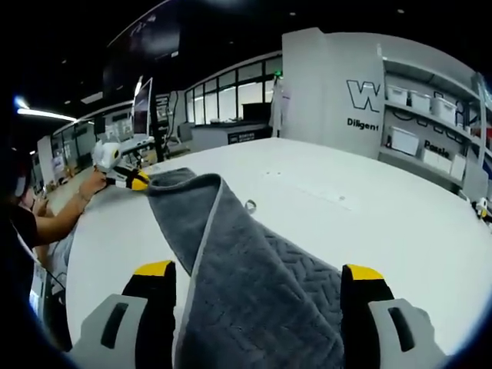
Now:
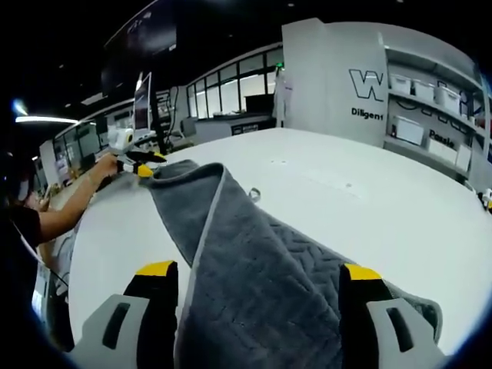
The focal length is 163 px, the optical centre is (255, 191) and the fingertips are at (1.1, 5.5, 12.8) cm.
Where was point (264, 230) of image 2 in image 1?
[259, 241]
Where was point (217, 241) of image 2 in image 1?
[215, 250]
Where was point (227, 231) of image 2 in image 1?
[224, 242]
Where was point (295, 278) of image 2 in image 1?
[289, 287]
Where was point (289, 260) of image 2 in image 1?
[283, 270]
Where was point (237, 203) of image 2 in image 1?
[234, 214]
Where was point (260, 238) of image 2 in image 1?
[256, 249]
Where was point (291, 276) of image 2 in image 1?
[285, 285]
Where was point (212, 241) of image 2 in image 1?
[211, 250]
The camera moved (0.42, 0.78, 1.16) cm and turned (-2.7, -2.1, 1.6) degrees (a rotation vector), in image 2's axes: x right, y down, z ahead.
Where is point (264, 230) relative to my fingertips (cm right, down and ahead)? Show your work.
Match in image 1: (259, 241)
Lens distortion: small
Without the rotation = (259, 241) rotated by (2.7, 2.1, -1.6) degrees = (266, 233)
Parallax in y = 233 − 230 = 3 px, too small to triangulate
Depth by eye ≈ 20.3 cm
Right of the camera = (x − centre x) × depth / focal length = (264 − 255) × 20.3 / 163 = 1.1 cm
Down from the camera = (y − centre y) × depth / focal length = (230 − 191) × 20.3 / 163 = 4.9 cm
Offset = (right, down, depth) − fingertips = (1.1, 4.9, 20.3) − (1.1, 5.5, 12.8) = (0.0, -0.6, 7.5) cm
Between the fingers? no
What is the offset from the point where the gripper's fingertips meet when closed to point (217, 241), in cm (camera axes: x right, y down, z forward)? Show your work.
Match in image 1: (215, 250)
Lens distortion: small
Without the rotation = (215, 250) rotated by (2.7, 2.1, -1.6) degrees = (223, 242)
Parallax in x = 223 − 217 = 6 px, too small to triangulate
Depth by eye ≈ 19.2 cm
Right of the camera ≈ -4.7 cm
Down from the camera ≈ 6.1 cm
Offset = (right, down, depth) − fingertips = (-4.7, 6.1, 19.2) − (1.1, 5.5, 12.8) = (-5.8, 0.6, 6.4) cm
Between the fingers? no
